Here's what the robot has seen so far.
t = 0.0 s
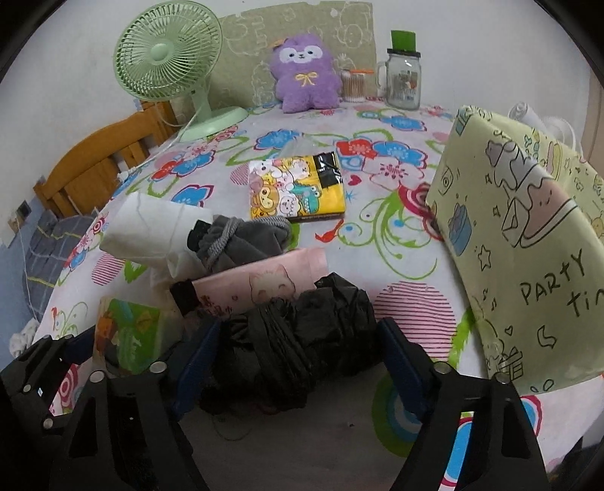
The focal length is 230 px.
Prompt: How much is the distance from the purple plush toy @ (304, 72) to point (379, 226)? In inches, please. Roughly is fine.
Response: 15 inches

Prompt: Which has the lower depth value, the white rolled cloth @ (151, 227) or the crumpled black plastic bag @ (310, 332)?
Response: the crumpled black plastic bag

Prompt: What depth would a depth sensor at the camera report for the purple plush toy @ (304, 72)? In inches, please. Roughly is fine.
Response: 14 inches

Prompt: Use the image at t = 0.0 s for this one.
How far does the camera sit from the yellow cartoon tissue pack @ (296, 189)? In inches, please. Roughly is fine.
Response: 7 inches

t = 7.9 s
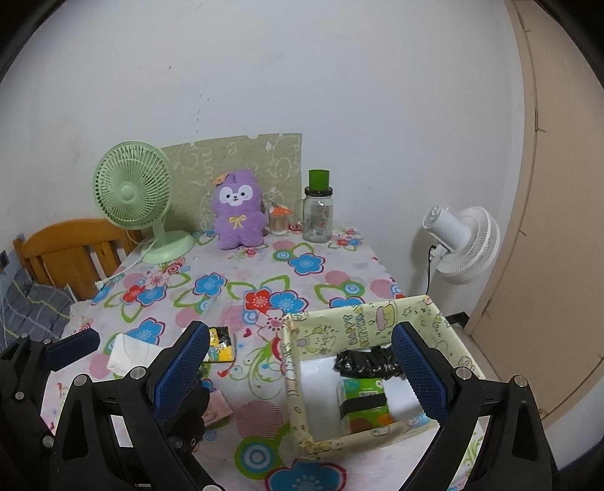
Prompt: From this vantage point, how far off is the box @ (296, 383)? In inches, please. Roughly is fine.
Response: 7 inches

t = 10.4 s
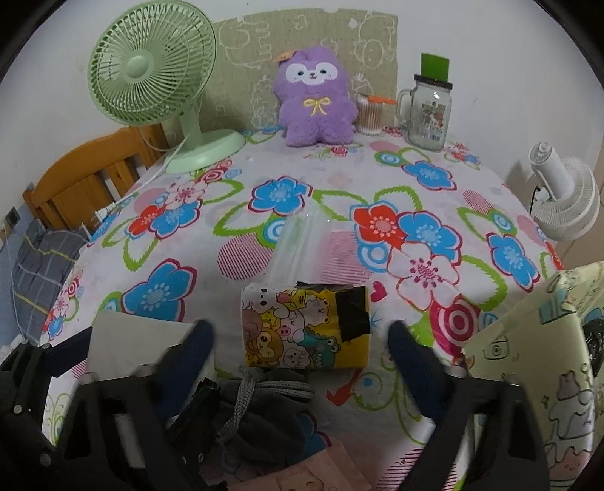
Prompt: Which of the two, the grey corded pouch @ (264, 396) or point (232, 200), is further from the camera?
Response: point (232, 200)

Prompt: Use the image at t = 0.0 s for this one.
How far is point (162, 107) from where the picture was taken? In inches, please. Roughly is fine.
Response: 17 inches

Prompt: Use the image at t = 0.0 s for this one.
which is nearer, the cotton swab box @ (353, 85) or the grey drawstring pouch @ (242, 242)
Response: the grey drawstring pouch

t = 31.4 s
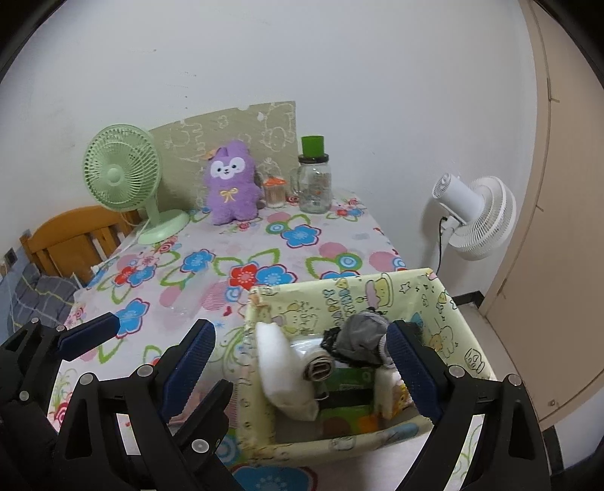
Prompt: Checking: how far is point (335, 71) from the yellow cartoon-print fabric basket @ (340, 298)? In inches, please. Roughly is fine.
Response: 24 inches

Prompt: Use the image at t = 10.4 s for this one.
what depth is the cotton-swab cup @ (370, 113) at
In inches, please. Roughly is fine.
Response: 14 inches

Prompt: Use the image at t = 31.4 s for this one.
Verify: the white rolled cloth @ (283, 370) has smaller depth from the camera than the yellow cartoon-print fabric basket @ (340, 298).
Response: yes

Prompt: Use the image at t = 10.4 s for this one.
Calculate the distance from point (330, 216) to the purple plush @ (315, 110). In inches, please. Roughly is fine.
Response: 9 inches

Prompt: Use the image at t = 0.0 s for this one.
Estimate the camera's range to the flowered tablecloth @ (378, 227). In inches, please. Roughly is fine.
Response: 7 inches

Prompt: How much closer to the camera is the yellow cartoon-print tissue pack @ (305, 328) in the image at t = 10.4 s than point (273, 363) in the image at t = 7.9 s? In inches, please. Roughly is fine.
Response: 7 inches

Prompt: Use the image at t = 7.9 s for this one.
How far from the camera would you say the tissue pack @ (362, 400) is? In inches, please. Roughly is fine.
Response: 9 inches

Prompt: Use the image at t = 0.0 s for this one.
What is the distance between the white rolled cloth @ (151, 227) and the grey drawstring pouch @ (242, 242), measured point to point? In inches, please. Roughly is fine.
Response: 3 inches

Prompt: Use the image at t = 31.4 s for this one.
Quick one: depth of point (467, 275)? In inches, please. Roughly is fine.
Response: 38 inches

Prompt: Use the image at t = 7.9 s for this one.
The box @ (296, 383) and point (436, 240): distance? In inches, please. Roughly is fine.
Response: 32 inches

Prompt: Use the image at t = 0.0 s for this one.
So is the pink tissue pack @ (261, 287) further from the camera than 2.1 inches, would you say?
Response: yes

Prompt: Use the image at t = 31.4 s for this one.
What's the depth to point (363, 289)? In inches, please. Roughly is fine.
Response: 9 inches

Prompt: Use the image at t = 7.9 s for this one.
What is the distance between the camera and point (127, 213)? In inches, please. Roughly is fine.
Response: 16 inches

